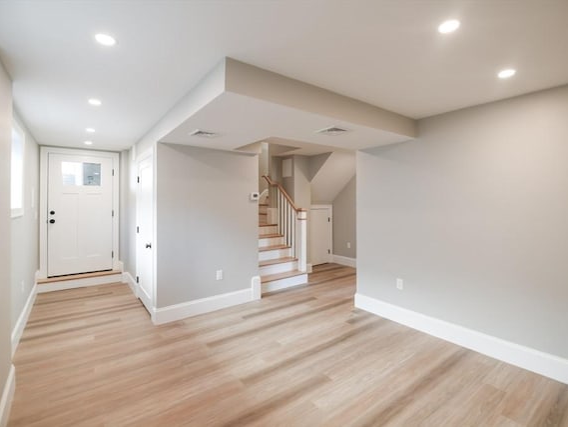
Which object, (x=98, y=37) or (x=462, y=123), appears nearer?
(x=98, y=37)

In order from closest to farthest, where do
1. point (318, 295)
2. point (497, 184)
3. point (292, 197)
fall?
point (497, 184) < point (318, 295) < point (292, 197)

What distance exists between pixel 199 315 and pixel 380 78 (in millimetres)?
3303

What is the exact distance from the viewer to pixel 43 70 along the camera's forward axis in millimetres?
2122

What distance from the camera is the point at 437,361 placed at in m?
2.57

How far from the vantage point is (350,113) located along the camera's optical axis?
8.60 ft

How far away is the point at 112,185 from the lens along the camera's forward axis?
5.39m

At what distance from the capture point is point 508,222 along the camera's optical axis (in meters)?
2.57

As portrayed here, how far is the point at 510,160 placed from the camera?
255cm

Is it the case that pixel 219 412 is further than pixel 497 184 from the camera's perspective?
No

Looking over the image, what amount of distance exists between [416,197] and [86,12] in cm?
321

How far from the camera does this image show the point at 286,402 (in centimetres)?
203

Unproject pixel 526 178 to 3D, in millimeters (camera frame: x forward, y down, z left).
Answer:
(2464, -303, -2109)

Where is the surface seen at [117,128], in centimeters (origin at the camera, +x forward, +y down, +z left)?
(373, -110, 217)

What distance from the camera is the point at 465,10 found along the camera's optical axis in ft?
4.71

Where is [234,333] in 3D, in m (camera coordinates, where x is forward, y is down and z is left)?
(3.13, 1.31, 0.54)

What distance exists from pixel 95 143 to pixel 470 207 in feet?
17.7

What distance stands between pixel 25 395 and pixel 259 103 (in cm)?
277

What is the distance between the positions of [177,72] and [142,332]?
2.71m

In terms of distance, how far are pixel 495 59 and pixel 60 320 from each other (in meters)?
5.03

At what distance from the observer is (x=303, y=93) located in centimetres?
230

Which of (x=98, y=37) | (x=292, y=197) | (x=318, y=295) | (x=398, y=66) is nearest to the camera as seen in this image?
(x=98, y=37)
